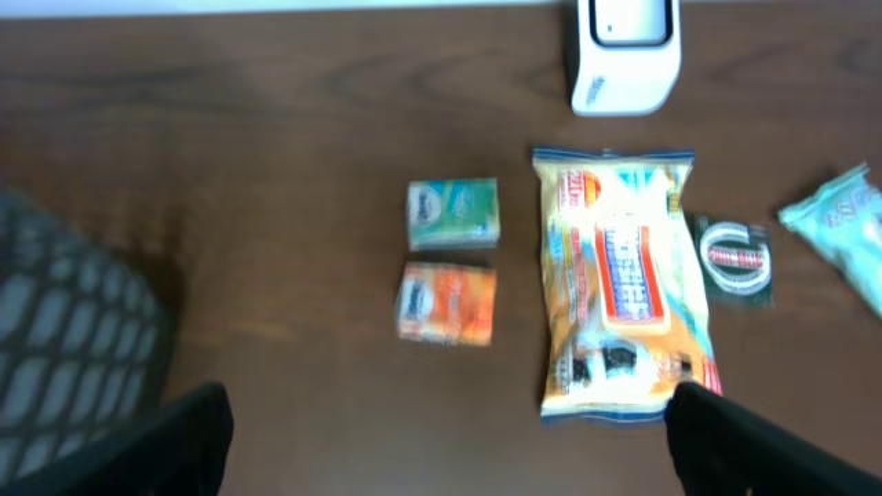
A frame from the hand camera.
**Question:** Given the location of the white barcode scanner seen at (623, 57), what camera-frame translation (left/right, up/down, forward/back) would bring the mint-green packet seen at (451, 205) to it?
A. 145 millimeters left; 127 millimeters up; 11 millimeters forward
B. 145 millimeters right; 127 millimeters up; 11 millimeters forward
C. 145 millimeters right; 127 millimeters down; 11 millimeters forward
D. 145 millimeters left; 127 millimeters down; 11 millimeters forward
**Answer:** B

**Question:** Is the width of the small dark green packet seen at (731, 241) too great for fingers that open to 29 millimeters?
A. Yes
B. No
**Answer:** A

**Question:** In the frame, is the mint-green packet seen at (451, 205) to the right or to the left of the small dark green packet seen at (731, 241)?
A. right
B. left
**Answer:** B

